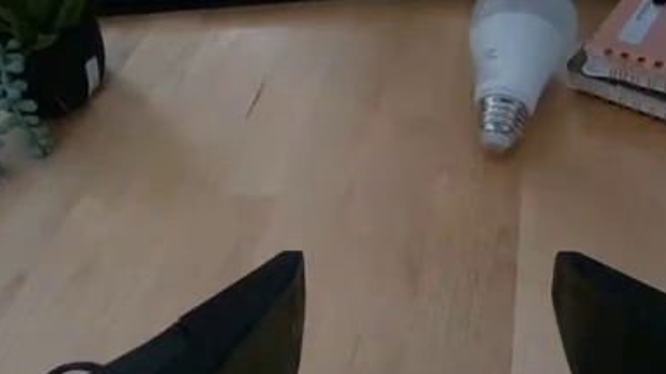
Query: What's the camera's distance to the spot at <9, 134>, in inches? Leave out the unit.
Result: 16.3
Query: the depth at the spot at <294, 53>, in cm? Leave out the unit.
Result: 39.6
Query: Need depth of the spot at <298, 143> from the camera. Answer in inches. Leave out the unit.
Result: 13.1
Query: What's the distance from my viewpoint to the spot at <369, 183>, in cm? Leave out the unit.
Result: 29.8
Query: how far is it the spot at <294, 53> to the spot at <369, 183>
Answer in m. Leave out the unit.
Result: 0.142
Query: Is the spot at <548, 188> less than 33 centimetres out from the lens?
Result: Yes
